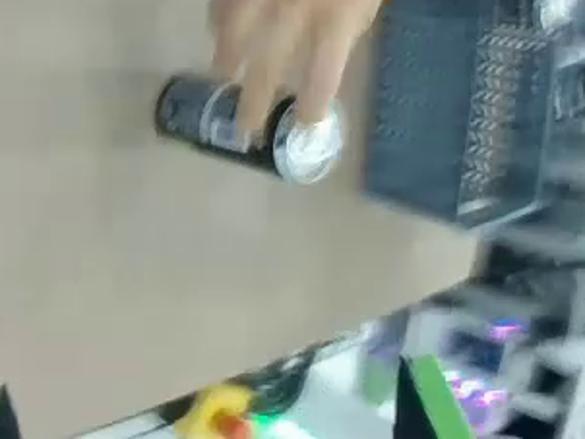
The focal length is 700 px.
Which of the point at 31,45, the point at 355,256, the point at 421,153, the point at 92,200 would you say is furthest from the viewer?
the point at 355,256

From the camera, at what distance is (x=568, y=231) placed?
2.66 meters

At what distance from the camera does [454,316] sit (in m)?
2.89

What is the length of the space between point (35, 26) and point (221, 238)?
0.848 feet

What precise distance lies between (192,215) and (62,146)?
14.3cm

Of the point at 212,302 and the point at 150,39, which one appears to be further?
the point at 212,302

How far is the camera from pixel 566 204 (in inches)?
107.21

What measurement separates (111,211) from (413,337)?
8.842 feet

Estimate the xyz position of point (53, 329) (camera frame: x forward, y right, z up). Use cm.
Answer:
(49.5, -17.7, -8.4)

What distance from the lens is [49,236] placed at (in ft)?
1.55

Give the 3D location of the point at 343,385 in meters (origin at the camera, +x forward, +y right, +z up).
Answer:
(1.087, 0.085, -0.263)

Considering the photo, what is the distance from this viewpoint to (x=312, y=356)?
38.44 inches

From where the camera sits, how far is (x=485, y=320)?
110.41 inches

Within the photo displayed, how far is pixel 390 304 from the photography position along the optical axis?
870 mm

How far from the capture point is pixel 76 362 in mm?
521

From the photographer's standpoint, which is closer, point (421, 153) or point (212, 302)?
point (212, 302)

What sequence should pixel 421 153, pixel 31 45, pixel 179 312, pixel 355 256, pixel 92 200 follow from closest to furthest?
1. pixel 31 45
2. pixel 92 200
3. pixel 179 312
4. pixel 421 153
5. pixel 355 256

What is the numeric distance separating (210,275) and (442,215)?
0.24 metres

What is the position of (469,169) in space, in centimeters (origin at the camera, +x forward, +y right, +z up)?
(65.4, 17.0, 4.7)

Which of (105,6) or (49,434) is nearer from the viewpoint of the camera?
(105,6)

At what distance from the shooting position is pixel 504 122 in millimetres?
810

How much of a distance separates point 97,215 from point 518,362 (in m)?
2.66

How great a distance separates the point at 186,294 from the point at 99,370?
3.98 inches
